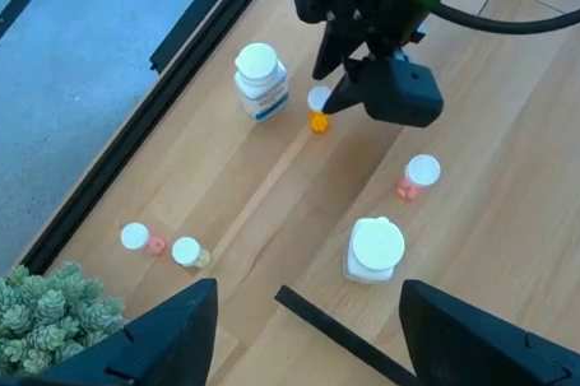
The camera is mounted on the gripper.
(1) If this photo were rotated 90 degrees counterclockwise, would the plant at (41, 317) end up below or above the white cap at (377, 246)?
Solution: below
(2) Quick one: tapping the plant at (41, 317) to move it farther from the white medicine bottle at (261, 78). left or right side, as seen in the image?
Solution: right
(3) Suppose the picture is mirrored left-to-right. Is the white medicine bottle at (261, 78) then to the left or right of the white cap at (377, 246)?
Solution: right
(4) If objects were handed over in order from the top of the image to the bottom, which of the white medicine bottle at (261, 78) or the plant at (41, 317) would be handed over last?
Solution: the plant
